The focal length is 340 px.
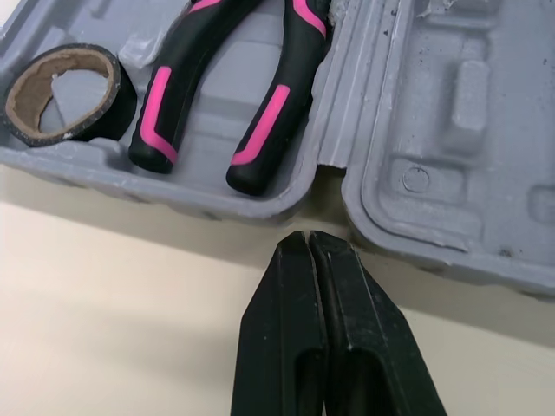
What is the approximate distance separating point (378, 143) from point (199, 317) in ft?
0.220

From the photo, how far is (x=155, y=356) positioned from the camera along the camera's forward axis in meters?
0.092

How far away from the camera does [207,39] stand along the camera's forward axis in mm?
114

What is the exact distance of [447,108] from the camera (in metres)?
0.098

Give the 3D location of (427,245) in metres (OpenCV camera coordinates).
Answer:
(0.034, 0.008, 0.077)

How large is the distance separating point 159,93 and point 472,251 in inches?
3.71

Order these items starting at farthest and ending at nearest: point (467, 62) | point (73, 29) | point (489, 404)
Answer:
point (73, 29) > point (467, 62) > point (489, 404)

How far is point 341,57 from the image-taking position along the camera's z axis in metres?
0.100

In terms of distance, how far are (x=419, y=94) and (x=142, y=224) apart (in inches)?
3.64

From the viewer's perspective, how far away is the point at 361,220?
0.080 meters

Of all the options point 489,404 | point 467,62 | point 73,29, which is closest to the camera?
point 489,404

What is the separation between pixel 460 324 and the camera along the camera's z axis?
87 mm

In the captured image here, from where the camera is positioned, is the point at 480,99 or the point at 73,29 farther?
the point at 73,29

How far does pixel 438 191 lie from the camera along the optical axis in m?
0.093

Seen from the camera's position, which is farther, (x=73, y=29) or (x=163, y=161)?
(x=73, y=29)

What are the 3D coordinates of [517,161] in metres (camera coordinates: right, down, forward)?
(0.066, -0.013, 0.093)

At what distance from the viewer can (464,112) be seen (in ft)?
0.319

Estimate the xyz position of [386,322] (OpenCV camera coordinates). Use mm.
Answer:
(20, 21, 62)

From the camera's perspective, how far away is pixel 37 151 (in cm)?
10.1

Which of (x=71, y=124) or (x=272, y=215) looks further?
(x=71, y=124)

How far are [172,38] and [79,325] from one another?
0.093 metres

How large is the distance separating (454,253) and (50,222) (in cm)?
11.7

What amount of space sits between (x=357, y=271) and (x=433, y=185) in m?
0.037
